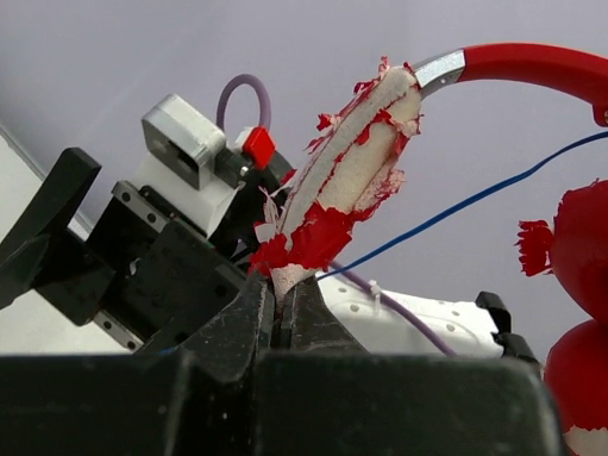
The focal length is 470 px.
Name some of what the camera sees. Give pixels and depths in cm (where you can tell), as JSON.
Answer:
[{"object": "worn red-and-white headband", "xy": [343, 177], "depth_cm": 12.4}, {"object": "thin blue cable", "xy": [468, 201]}]

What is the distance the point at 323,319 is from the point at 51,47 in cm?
79.9

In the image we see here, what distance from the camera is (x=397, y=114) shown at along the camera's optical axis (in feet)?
0.403

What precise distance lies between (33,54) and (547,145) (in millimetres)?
788

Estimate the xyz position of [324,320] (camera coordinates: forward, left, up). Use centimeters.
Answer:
(9.6, -0.4, -1.9)

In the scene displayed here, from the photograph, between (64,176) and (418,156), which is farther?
(418,156)

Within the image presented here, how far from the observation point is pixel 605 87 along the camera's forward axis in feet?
0.444

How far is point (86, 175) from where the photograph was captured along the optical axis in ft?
0.849

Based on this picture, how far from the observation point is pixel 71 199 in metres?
0.261

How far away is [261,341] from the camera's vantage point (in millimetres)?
87

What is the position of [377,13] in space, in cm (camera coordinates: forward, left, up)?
(64.4, -10.3, 29.8)

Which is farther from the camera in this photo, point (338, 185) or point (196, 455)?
point (338, 185)

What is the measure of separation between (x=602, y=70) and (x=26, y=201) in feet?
2.340

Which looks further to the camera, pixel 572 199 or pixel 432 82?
pixel 572 199

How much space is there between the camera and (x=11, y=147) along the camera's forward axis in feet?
2.300

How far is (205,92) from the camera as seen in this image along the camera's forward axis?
2.323 ft

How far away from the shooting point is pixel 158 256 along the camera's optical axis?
279 millimetres

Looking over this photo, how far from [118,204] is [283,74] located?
456 millimetres
